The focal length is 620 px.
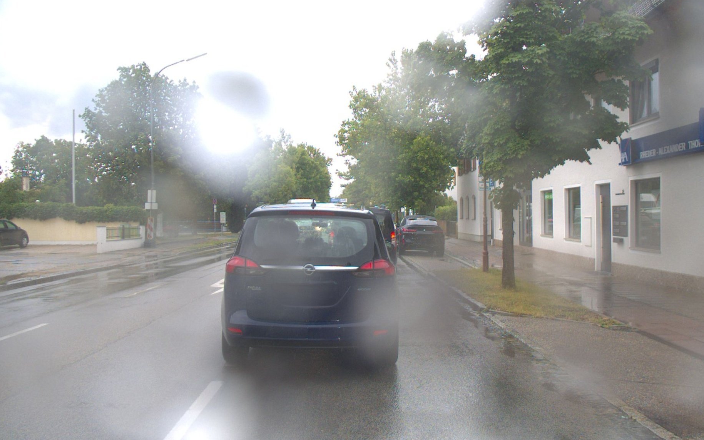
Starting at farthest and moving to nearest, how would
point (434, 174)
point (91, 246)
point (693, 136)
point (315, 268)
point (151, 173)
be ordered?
point (151, 173), point (434, 174), point (91, 246), point (693, 136), point (315, 268)

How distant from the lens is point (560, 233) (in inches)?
835

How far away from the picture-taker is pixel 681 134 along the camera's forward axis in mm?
12529

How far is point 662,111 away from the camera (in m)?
13.6

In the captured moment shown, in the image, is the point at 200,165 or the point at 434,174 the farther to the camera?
the point at 200,165

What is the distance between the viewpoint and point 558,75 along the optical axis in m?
11.1

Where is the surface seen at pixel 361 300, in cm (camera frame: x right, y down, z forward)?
(9, 71, 577)

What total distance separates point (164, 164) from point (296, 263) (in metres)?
35.2

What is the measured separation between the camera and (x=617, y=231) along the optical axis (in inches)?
637

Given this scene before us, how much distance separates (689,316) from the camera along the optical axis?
30.8 ft

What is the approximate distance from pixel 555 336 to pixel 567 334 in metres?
0.25

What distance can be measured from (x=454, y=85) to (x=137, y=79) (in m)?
32.3

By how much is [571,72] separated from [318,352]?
793cm

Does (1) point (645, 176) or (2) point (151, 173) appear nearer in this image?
(1) point (645, 176)

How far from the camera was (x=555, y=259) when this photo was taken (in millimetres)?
21587

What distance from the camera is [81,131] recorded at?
41.2 m

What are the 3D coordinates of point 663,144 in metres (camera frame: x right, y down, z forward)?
(6.74, -1.54, 13.31)

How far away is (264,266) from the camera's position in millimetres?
5737

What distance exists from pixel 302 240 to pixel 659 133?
1063cm

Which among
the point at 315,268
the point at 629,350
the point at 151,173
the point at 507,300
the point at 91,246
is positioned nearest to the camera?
the point at 315,268

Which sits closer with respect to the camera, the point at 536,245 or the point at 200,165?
the point at 536,245

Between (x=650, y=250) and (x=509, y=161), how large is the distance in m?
5.28

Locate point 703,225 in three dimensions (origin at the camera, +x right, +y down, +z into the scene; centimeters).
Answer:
(686, 11, 1200)
